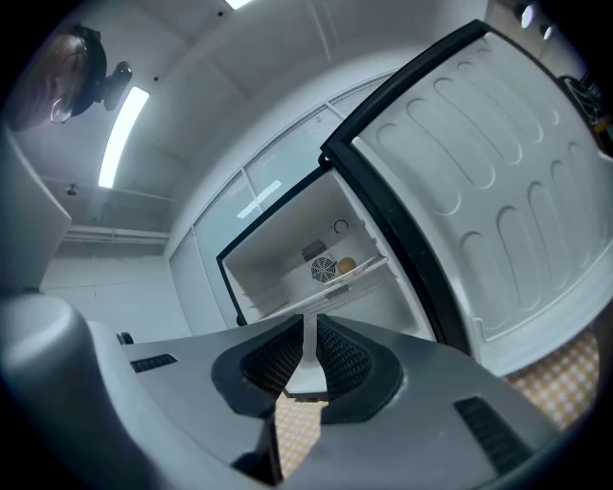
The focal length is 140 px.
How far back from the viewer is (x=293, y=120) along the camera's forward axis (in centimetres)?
117.0

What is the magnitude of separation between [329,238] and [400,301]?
294 millimetres

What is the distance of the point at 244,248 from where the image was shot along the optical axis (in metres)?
0.37

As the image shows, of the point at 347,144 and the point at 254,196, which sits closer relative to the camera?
the point at 347,144

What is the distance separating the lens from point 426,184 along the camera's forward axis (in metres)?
0.14

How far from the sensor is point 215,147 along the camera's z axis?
5.018 feet

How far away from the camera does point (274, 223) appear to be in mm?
335

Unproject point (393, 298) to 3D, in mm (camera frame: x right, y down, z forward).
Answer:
(259, 162, 384)

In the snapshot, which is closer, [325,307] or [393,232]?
[393,232]

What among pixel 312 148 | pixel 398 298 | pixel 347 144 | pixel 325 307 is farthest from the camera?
pixel 312 148

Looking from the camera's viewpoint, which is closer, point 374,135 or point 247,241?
point 374,135

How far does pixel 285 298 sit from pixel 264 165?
128.6 cm

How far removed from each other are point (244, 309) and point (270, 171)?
1.25 meters

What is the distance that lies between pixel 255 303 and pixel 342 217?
37.2 centimetres

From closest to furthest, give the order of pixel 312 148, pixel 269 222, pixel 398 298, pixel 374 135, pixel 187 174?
1. pixel 374 135
2. pixel 269 222
3. pixel 398 298
4. pixel 312 148
5. pixel 187 174

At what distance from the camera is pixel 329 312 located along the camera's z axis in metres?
0.46

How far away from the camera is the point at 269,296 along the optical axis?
1.465 ft

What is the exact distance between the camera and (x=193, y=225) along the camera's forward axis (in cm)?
168.8

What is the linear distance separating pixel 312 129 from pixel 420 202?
1.39 meters

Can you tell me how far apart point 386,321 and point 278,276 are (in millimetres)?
399

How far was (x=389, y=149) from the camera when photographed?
0.16 metres

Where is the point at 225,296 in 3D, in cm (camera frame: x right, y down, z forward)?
(-88.3, 56.4, 140.7)

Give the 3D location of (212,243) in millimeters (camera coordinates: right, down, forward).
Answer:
(-1102, -10, 1514)
